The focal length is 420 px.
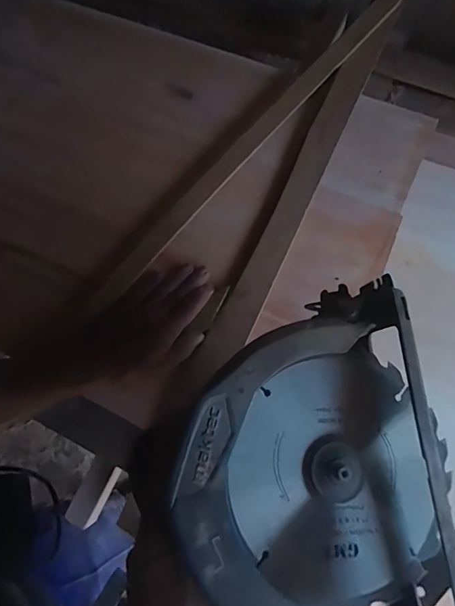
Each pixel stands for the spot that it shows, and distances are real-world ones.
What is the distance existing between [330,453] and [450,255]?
39.9cm

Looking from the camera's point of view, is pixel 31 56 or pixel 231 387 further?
pixel 31 56

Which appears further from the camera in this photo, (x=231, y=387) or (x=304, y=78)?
(x=304, y=78)

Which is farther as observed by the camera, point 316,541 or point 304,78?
point 304,78

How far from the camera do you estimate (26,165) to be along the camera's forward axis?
0.623 meters

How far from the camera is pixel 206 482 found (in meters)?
0.274

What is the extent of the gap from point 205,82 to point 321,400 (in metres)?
0.492

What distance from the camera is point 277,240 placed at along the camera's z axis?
0.529 metres

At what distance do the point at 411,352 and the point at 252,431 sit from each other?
126 millimetres

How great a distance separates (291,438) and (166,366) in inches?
9.05

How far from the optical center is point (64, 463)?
1.281 meters

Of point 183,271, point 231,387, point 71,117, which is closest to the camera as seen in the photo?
point 231,387

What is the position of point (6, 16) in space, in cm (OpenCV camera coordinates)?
(-34.5, -44.8, 64.1)

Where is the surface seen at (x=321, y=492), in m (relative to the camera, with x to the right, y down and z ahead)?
(0.063, 0.127, 0.292)

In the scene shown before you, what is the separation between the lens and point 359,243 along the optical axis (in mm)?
537

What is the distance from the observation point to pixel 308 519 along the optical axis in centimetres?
29.3

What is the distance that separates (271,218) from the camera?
1.745 ft

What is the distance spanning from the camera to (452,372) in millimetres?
541

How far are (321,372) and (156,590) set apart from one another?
18.7 centimetres

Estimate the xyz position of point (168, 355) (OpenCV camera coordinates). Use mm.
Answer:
(-68, 61, 499)

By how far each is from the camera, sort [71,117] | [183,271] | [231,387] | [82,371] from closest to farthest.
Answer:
[231,387] → [82,371] → [183,271] → [71,117]

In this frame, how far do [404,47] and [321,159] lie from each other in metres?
0.360

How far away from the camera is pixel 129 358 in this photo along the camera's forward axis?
0.485 metres
